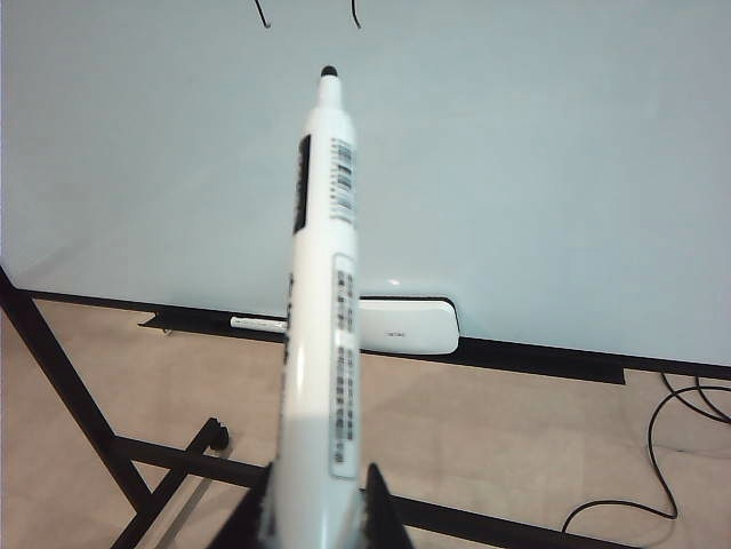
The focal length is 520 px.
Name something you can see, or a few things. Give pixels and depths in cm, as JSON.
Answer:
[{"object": "whiteboard", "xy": [548, 150], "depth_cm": 42.7}, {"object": "marker pen", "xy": [322, 287], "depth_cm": 10.6}]

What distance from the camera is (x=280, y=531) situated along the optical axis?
80mm

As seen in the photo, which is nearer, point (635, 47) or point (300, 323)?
point (300, 323)

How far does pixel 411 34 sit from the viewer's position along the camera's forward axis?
415 mm

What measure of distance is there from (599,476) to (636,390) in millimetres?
287

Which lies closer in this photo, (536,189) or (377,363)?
(536,189)

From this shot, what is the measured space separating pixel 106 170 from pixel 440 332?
0.44 metres

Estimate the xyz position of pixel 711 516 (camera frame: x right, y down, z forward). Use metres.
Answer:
(0.669, 0.481, 1.022)

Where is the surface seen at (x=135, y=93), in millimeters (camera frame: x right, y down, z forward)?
(-248, -188, 548)

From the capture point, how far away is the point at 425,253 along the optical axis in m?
0.53

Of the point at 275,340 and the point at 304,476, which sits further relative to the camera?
the point at 275,340

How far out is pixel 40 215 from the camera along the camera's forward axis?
724 millimetres

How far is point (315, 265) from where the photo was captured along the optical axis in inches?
4.26

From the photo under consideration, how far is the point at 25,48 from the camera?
0.57 meters

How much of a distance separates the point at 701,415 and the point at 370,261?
107.7cm

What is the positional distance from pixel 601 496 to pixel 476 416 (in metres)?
0.34

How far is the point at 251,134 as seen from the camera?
0.52m

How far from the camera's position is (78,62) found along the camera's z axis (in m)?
0.55
